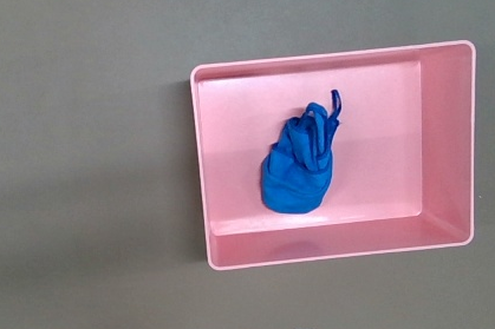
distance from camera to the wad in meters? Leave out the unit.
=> 0.600
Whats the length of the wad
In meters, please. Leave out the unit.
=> 0.142
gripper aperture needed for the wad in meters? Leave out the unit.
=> 0.077
